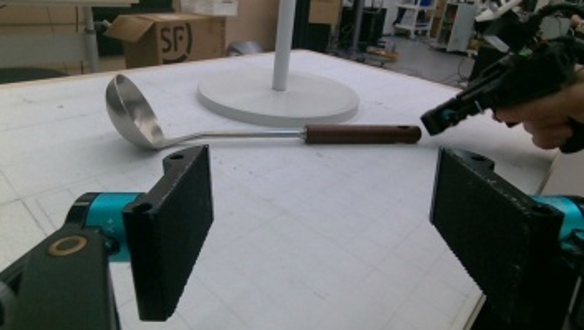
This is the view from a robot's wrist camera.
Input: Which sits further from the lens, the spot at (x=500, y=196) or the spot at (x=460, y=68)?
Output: Probably the spot at (x=460, y=68).
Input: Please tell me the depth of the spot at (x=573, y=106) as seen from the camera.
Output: Roughly 323 mm from the viewpoint.
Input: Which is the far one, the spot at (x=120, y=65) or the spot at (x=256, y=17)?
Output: It would be the spot at (x=256, y=17).
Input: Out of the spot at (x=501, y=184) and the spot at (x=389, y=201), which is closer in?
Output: It's the spot at (x=501, y=184).
